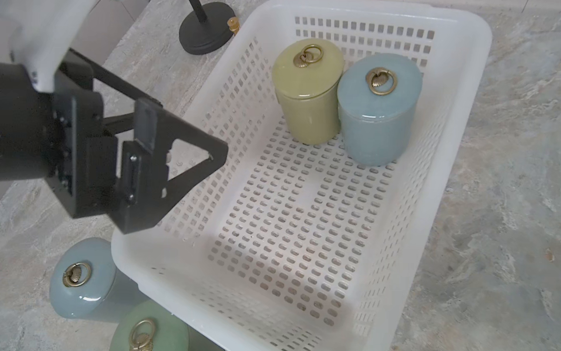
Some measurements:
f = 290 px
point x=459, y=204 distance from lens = 323 millimeters
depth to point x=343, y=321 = 295 millimeters
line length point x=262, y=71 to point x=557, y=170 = 353 millimeters
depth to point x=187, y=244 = 346 millimeters
